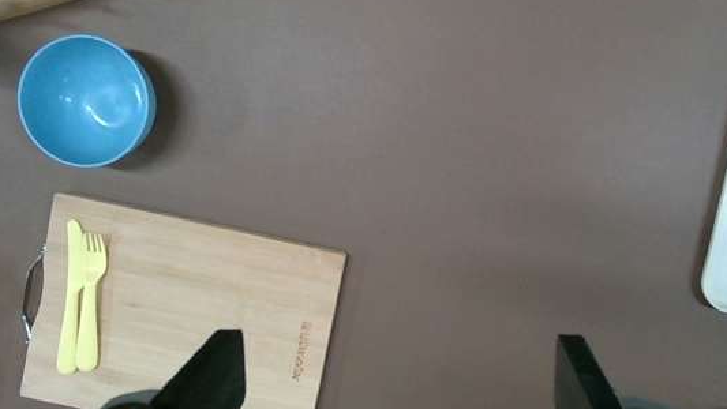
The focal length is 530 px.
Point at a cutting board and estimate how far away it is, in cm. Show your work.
Position in the image: (186, 280)
Opposite edges: (43, 294), (324, 354)
Size in the image = √((324 − 43)² + (354 − 294)²) = 287 px
Real size ≈ 32.4 cm
Depth = focal length × real size ÷ size in the image = 530 × 32.4 ÷ 287 = 59.8 cm
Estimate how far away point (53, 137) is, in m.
0.553
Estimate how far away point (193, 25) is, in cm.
58.7
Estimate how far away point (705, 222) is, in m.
0.605
